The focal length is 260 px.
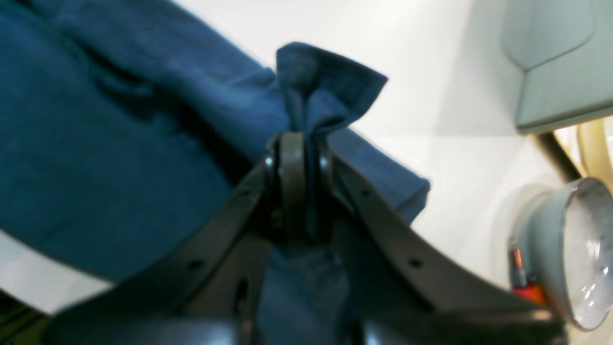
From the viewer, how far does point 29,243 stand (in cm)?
17.1

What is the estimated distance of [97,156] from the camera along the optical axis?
17.6cm

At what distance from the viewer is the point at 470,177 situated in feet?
1.050

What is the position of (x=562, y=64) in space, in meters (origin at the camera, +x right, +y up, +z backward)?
(0.334, 0.141, -0.336)

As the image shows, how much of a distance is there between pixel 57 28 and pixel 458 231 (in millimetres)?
397

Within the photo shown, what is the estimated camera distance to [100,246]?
18.3 cm

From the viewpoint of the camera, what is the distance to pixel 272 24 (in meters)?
0.253

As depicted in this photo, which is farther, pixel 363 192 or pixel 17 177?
pixel 17 177

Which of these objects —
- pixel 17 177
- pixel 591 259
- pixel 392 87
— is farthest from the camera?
pixel 591 259

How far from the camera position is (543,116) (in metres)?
0.332

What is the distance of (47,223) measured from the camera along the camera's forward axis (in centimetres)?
17.4

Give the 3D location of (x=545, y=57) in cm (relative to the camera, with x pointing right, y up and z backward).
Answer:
(33.7, 16.3, -36.6)

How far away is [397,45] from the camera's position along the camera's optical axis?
0.308m

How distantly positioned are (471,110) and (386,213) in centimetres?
34.0

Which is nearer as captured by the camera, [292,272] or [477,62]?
[292,272]

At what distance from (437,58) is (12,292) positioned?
45.1 centimetres

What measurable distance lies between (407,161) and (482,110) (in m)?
0.151

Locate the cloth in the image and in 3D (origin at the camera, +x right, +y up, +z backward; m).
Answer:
(119, 144), at (-0.127, 0.019, -0.177)
